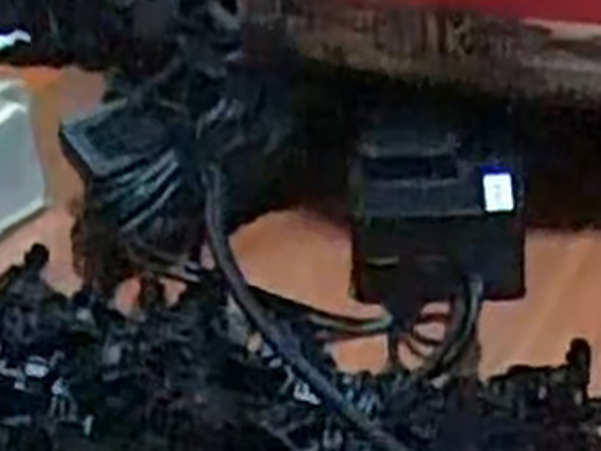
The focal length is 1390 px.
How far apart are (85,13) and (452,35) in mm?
283

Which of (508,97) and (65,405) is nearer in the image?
(65,405)

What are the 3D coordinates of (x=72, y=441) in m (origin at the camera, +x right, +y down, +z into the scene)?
(-0.065, 0.061, 0.400)

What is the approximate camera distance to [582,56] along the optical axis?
563mm

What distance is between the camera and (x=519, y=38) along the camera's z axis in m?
0.57

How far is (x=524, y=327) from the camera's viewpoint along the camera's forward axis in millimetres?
585

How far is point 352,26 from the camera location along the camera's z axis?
1.991 ft

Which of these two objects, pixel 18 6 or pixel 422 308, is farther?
pixel 18 6

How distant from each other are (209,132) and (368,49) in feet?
0.26

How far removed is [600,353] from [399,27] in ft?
0.53

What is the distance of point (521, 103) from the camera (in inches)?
23.37

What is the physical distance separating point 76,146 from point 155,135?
0.127ft

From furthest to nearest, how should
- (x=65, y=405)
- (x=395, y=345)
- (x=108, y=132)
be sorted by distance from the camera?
(x=108, y=132)
(x=395, y=345)
(x=65, y=405)

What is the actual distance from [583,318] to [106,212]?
21.3cm

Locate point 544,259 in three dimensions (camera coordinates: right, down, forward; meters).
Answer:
(0.107, 0.015, 0.605)

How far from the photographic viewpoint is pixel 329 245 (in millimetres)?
631

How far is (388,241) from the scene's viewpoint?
569 mm

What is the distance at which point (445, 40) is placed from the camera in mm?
588

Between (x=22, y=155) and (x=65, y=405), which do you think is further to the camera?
(x=22, y=155)

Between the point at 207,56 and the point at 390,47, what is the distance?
0.625 ft

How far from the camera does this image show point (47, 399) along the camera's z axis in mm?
409

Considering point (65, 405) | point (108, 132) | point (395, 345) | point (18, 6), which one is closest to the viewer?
point (65, 405)

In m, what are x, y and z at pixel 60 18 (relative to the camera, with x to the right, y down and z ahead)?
(-0.138, -0.118, 0.806)
